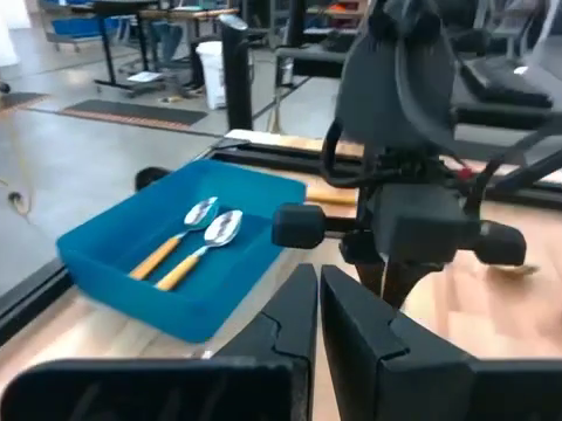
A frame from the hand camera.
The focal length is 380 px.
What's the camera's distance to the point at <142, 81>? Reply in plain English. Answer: The photo places the point at <142, 81> at a depth of 4.26 m.
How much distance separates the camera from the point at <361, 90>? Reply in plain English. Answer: From the lens, the point at <361, 90> is about 0.20 m away.
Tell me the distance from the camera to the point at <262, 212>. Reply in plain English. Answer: The photo places the point at <262, 212> at a depth of 0.55 m.
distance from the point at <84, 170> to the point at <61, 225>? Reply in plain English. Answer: From the point at <84, 170> to the point at <61, 225> it is 0.73 m.
